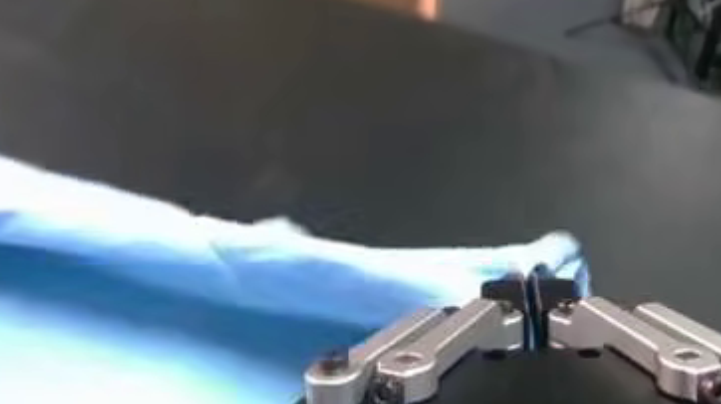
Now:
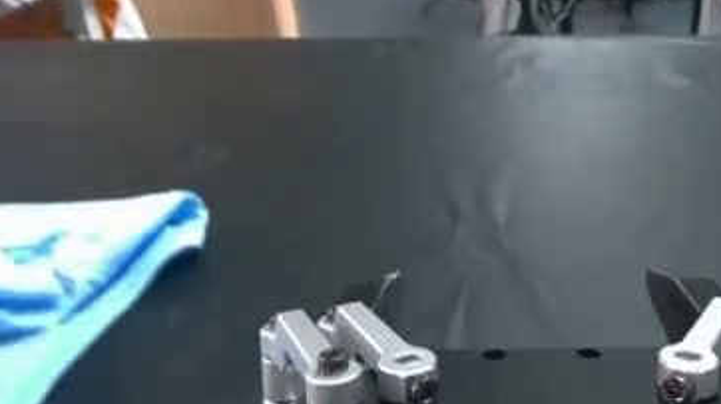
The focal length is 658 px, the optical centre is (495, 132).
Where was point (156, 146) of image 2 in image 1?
[223, 150]
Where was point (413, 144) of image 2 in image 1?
hidden
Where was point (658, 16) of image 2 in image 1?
out of view
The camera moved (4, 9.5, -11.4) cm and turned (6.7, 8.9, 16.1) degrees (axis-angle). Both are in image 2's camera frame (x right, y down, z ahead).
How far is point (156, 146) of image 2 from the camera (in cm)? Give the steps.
Match in image 1: (223, 150)
Lens distortion: small
Corrected for the turn = (223, 150) rotated by (-6.7, -8.9, -16.1) degrees = (118, 329)
Shift in y = 329 - 146 = 183 px
Pixels from centre = 329 - 132 = 197 px
Depth = (focal length * move down - pixels from centre * move ahead) / shift = (658 * 9.5 - 197 * (-11.4)) / 183 = (6251 - (-2245.8)) / 183 = 8496.8 / 183 = 46.4 cm
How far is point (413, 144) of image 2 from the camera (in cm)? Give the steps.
Match in image 1: hidden, so can't triangulate
Estimated depth ≈ 46.1 cm
